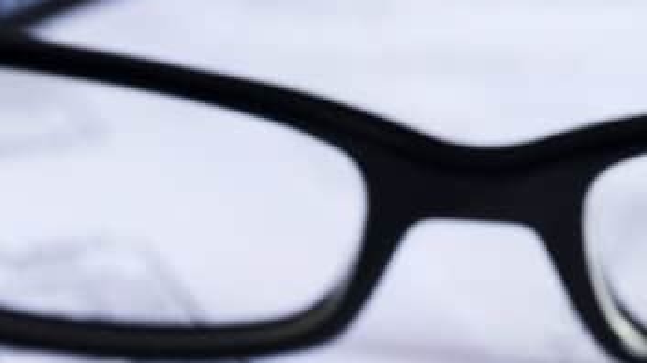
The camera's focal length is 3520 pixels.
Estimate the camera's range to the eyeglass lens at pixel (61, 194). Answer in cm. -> 34.9 cm
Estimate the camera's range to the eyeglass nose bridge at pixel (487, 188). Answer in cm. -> 30.4 cm
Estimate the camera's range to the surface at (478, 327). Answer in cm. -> 32.1 cm
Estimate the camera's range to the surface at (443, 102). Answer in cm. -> 37.2 cm
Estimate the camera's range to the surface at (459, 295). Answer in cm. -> 32.8 cm
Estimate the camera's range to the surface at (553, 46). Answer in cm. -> 38.7 cm
